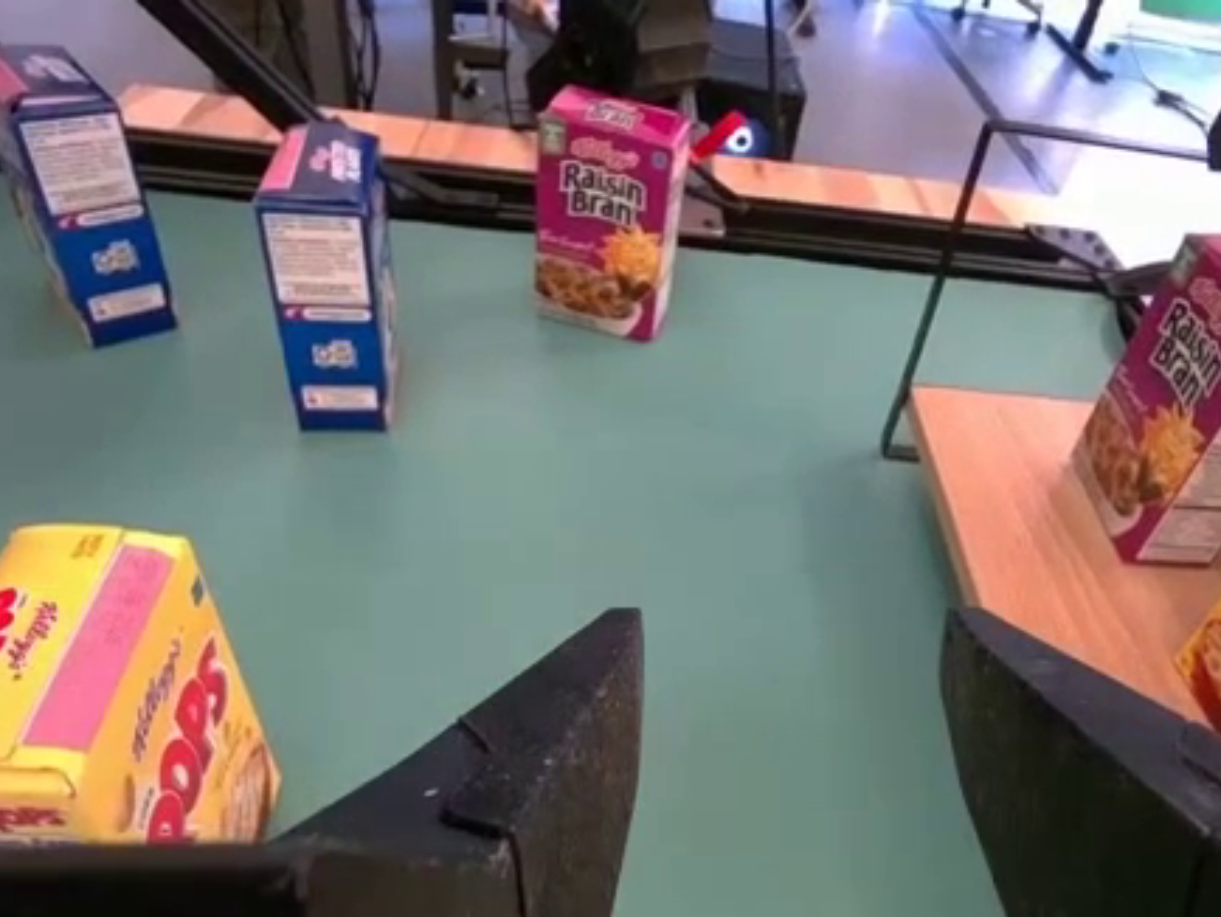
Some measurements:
The yellow box near (68,732) sits 18.6 cm from the camera.
The width of the blue box near (324,226) is 4.8 cm.
In real life, the blue box near (324,226) is about 13.8 cm long.
